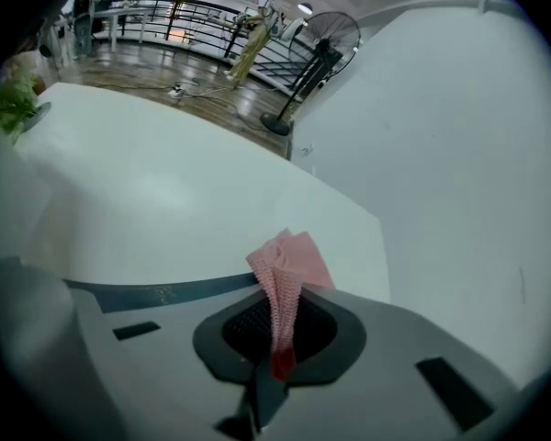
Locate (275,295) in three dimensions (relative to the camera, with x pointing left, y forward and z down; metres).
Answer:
(0.000, 0.089, 0.051)

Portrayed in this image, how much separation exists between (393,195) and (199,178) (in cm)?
51.2

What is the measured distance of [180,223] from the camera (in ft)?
0.328

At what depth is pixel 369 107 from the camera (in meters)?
0.550

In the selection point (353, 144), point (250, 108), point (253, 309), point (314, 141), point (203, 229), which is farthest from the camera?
point (250, 108)

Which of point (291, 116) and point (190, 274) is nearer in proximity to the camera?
point (190, 274)

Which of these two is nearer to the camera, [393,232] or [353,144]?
[393,232]

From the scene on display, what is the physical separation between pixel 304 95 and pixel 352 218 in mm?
3059

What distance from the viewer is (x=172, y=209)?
3.93 inches

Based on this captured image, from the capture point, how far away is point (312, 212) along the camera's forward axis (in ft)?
0.602

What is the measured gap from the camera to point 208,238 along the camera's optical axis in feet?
0.353

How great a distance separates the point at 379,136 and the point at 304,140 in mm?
850

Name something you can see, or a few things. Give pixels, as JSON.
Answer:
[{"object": "cloth", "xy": [286, 261]}]

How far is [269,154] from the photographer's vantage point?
18.3 cm

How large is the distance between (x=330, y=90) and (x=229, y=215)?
1.795m

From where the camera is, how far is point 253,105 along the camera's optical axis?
4.954 ft

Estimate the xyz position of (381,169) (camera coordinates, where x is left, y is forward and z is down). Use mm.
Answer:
(-396, 424, -188)

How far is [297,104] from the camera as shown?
2159 mm
